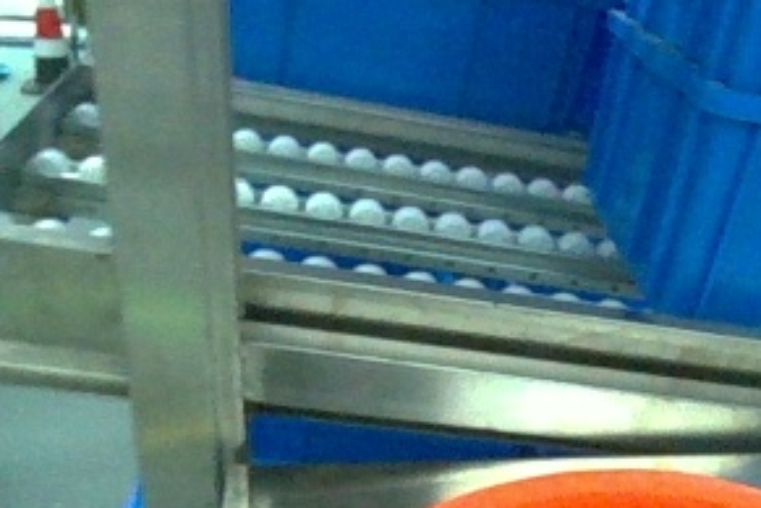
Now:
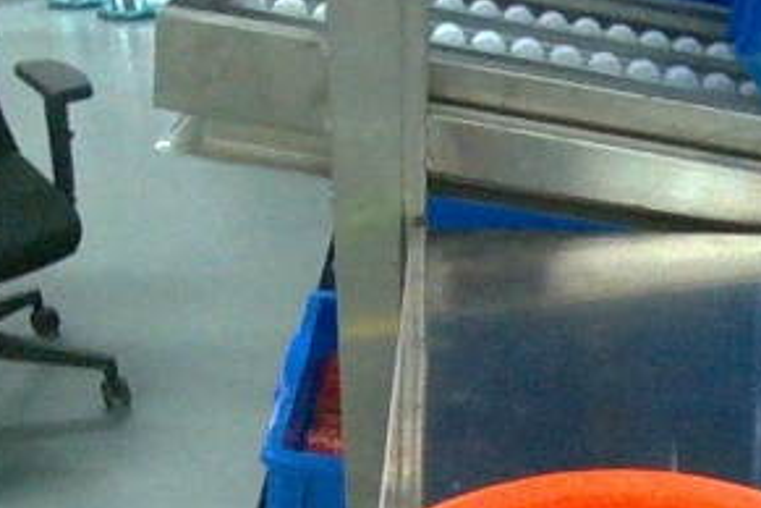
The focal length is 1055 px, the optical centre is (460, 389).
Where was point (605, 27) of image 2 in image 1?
[454, 170]
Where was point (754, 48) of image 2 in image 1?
[611, 210]
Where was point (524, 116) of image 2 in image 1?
[356, 326]
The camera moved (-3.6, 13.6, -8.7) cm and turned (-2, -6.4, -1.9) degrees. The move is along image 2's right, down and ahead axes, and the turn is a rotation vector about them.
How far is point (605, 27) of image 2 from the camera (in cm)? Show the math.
Match in image 1: (454, 170)
Lens distortion: small
With the camera's turn undone = (454, 170) rotated by (2, 6.4, 1.9) degrees = (581, 132)
Shift in y = 132 - 27 = 105 px
Pixels from centre = 132 - 389 = -257 px
Depth = (focal length · move down - pixels from centre · move ahead) / shift = (1055 · 13.6 - (-257) · (-8.7)) / 105 = (14348 - 2235.9) / 105 = 12112.1 / 105 = 115.4 cm
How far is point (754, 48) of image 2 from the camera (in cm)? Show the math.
Match in image 1: (611, 210)
Lens distortion: small
With the camera's turn undone = (611, 210) rotated by (2, 6.4, 1.9) degrees = (742, 175)
Shift in y = 175 - 48 = 127 px
Pixels from centre = 175 - 389 = -214 px
Depth = (focal length · move down - pixels from centre · move ahead) / shift = (1055 · 13.6 - (-214) · (-8.7)) / 127 = (14348 - 1861.8) / 127 = 12486.2 / 127 = 98.3 cm
